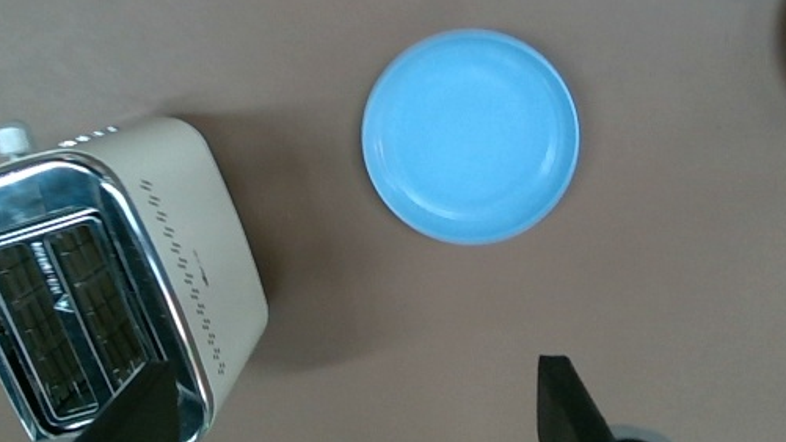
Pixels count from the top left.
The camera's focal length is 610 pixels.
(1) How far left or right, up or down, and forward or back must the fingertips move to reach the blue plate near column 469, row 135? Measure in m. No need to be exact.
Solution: right: 0.07 meters / up: 0.03 meters / forward: 0.41 meters
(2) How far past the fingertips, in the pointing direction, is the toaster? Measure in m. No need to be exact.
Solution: 0.28 meters
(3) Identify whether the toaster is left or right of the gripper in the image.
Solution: left
